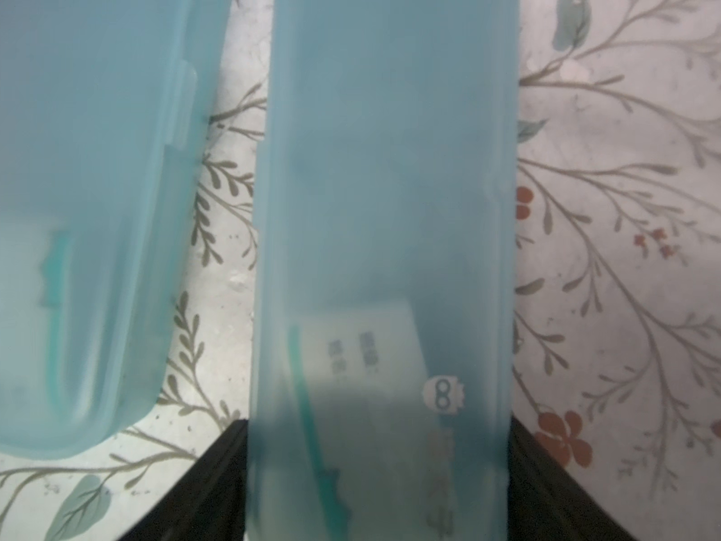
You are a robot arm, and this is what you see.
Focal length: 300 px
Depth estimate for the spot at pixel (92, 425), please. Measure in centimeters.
9.8 cm
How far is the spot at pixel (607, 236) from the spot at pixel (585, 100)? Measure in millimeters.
44 mm
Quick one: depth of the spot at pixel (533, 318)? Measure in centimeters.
9.9 cm
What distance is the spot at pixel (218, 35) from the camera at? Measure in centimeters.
11.4 cm
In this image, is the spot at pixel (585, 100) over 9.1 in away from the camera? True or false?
False
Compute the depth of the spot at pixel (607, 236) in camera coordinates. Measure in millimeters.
97 mm
